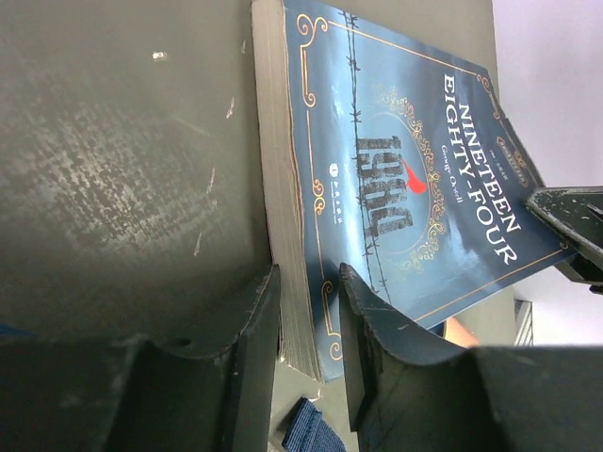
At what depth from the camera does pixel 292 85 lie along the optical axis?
130 mm

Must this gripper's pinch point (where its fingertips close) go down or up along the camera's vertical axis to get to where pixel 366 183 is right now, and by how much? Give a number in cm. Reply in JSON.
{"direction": "up", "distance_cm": 3.8}

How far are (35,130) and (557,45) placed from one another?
42.6 centimetres

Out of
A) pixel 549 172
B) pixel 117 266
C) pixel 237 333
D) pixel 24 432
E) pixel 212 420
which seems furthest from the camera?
pixel 549 172

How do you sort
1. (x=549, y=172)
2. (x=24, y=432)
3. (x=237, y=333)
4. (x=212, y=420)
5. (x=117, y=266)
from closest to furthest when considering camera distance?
(x=24, y=432)
(x=212, y=420)
(x=237, y=333)
(x=117, y=266)
(x=549, y=172)

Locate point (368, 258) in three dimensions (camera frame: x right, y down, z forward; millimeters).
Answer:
(28, 14, 166)

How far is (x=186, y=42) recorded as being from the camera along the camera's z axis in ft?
0.375

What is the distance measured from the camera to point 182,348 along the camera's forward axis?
6.9 cm

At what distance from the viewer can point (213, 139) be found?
12.5 centimetres

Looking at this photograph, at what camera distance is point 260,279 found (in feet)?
0.408

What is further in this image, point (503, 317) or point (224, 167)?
point (503, 317)

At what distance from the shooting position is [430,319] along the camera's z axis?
0.615ft

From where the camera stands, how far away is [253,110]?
13.7 cm

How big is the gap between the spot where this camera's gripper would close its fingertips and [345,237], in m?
0.021

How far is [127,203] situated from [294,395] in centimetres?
11.7

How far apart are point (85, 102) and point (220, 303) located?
77mm

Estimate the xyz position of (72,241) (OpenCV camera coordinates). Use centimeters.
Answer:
(-6.2, 0.4, 9.7)

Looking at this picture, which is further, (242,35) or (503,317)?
(503,317)

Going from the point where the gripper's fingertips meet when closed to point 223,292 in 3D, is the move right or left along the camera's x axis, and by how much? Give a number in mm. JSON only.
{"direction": "left", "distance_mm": 31}

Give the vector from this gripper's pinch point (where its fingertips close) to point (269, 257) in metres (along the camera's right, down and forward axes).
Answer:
(-0.016, -0.007, 0.001)

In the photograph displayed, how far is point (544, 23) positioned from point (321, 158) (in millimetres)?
339

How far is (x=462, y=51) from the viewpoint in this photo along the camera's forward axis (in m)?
0.272

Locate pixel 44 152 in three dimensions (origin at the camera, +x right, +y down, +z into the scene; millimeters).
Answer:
(-65, -19, 90)

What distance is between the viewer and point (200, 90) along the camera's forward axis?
12.0 centimetres

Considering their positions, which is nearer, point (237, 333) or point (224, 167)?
point (237, 333)

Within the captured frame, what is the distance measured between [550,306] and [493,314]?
20.1cm

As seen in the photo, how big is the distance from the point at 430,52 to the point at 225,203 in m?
0.151
